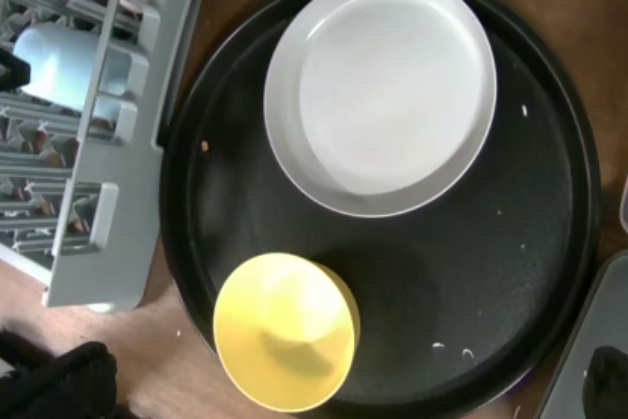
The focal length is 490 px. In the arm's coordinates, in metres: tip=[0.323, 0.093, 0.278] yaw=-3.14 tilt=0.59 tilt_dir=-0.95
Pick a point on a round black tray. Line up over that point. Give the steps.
Round black tray: pixel (463, 270)
Going straight down, the gripper lands at: (488, 252)
Error right in the picture ≈ -0.018 m
Error up in the picture ≈ -0.014 m
Picture right, in the arm's axes = (cos(yaw), sin(yaw)) = (cos(-3.14), sin(-3.14)) = (-1.000, -0.002)
Picture up, in the arm's axes = (-sin(yaw), cos(yaw)) = (0.002, -1.000)
Move = error right × picture right + error up × picture up = -0.018 × (-1.000, -0.002) + (-0.014) × (0.002, -1.000) = (0.018, 0.014) m
New position = tip + move = (0.323, 0.093) + (0.018, 0.014) = (0.341, 0.107) m
Length of the move = √(0.018² + 0.014²) = 0.023 m
Lined up already (within 0.02 m)? 0.023 ≥ 0.02, so no
